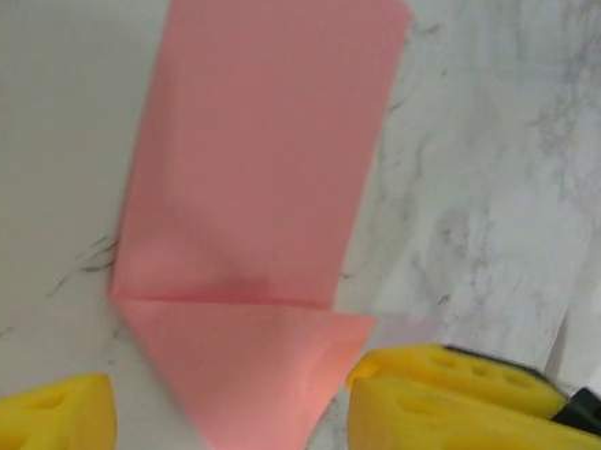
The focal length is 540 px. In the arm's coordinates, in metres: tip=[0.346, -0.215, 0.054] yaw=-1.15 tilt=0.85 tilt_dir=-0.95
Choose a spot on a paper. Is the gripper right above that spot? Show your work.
Paper: at (281, 48)
Spot straight below the gripper: (96, 323)
Error right in the picture ≈ 0.062 m
Error up in the picture ≈ 0.058 m
Picture right, in the arm's axes = (cos(yaw), sin(yaw)) = (cos(-1.15), sin(-1.15)) = (0.408, -0.913)
Picture up, in the arm's axes = (-sin(yaw), cos(yaw)) = (0.913, 0.408)
Move = error right × picture right + error up × picture up = 0.062 × (0.408, -0.913) + 0.058 × (0.913, 0.408) = (0.078, -0.033) m
New position = tip + move = (0.346, -0.215) + (0.078, -0.033) = (0.424, -0.248) m
Length of the move = √(0.078² + (-0.033)²) = 0.085 m
Lined up (within 0.02 m)? 0.085 ≥ 0.02, so no
